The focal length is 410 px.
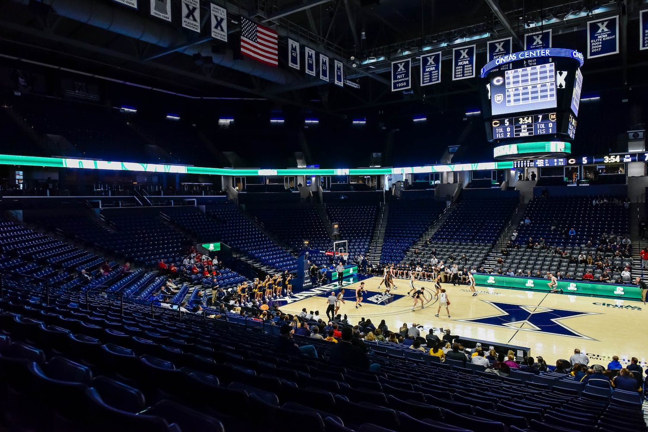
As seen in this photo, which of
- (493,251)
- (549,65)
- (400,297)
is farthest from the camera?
(493,251)

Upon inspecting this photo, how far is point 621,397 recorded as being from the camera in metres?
8.27

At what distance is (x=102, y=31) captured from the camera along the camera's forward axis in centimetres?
2566

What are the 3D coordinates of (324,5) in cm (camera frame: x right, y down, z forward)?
(4, -1282, 2491)

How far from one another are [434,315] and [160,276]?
550 inches

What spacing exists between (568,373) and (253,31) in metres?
17.8

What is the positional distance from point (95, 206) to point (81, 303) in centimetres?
2036

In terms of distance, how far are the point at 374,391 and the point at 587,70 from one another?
34.3 m

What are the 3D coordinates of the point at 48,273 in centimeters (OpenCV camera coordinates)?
(-1056, 221, 1566)

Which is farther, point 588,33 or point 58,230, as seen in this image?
point 58,230

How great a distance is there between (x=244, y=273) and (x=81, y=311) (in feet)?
62.8

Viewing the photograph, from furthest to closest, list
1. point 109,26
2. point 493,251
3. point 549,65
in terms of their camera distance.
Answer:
1. point 493,251
2. point 109,26
3. point 549,65

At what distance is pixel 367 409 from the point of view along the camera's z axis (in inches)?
111

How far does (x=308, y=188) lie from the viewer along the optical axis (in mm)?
42719

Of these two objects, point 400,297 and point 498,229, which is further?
point 498,229

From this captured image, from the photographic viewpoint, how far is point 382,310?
20406 mm

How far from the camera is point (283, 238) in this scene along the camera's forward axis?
34562mm

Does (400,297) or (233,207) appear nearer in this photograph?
(400,297)

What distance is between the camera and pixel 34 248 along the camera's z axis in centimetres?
1805

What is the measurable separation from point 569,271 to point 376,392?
25.1m

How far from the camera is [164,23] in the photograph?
68.9 feet

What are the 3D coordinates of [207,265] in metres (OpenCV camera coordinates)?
(-6.97, 2.92, 24.34)

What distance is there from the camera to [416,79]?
3438 centimetres
